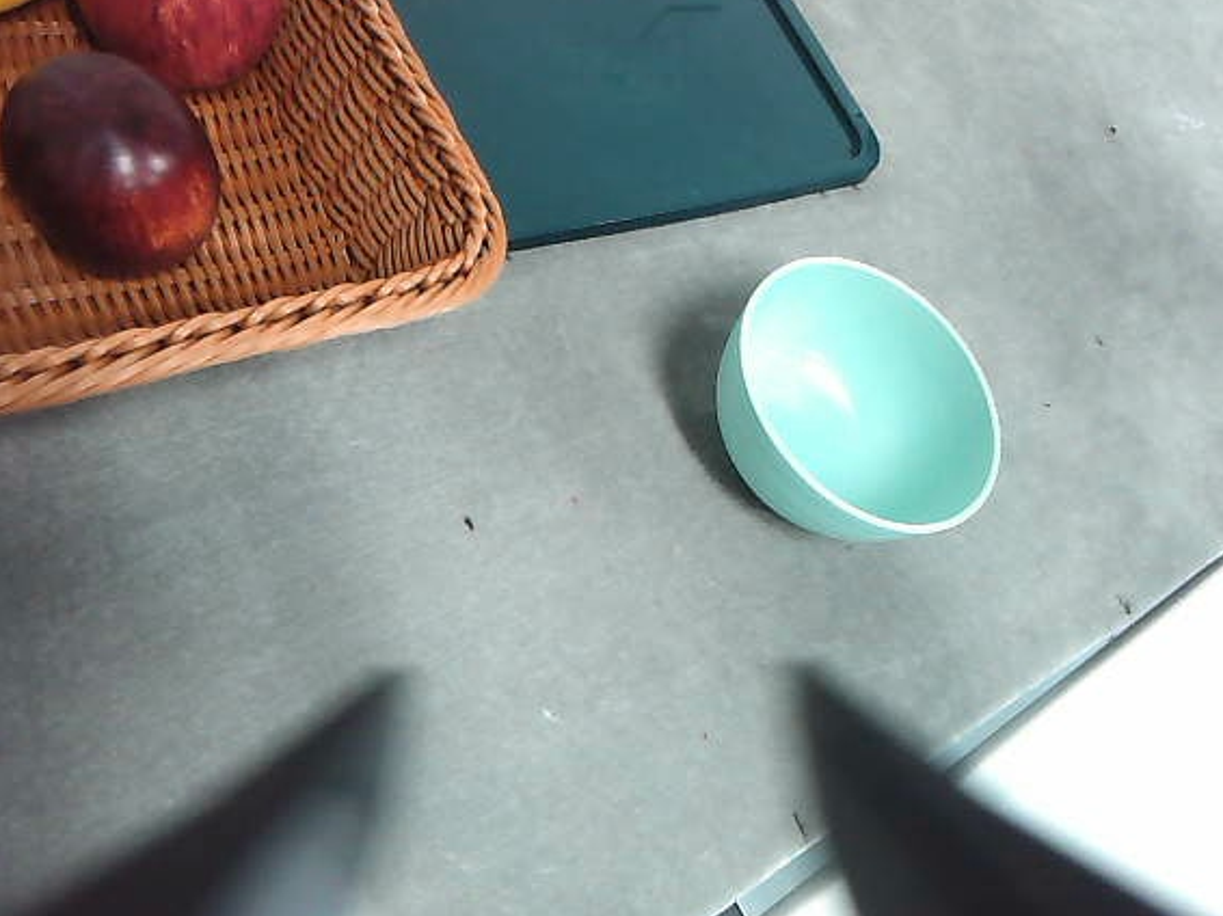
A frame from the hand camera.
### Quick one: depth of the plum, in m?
0.281

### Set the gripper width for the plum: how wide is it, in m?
0.055

